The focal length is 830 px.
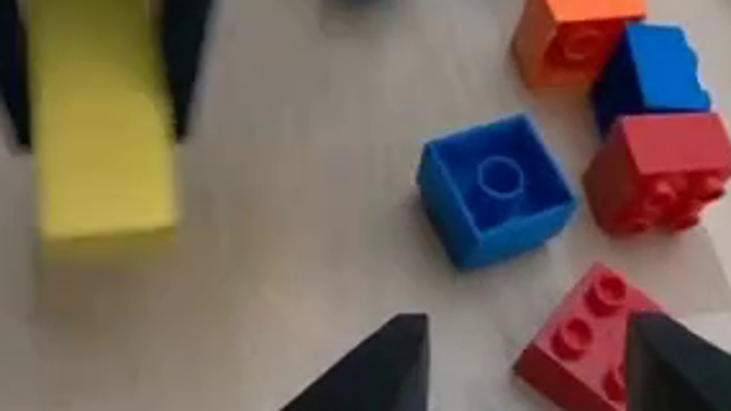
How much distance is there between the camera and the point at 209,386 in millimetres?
206

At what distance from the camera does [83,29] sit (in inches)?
6.63

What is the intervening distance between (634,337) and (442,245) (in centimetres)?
13.8

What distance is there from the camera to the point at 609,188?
0.234 m

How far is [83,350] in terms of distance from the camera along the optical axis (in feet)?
0.679

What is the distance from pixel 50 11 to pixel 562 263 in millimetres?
146

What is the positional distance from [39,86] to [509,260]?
0.130m

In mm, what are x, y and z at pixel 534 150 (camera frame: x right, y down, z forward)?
(47, -15, 227)

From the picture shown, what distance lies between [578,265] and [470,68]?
0.248ft

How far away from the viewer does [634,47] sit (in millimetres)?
239

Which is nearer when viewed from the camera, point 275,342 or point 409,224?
point 275,342

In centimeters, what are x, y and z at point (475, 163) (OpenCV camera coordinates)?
(3.1, -1.2, 22.9)

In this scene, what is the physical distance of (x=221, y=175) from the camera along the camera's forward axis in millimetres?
237

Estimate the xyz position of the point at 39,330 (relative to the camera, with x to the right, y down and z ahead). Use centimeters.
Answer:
(-7.8, 3.0, 20.9)

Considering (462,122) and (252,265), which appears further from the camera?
(462,122)

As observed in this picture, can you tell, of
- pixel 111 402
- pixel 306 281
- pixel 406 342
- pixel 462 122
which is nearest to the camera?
pixel 406 342

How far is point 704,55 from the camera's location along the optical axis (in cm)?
28.5

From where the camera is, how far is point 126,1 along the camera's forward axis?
174 mm

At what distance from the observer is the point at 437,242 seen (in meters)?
0.233

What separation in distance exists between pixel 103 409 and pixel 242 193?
0.067m

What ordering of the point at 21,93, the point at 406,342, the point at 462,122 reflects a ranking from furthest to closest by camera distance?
the point at 462,122
the point at 21,93
the point at 406,342

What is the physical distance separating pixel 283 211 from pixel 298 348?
0.040 metres

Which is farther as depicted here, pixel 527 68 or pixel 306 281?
pixel 527 68
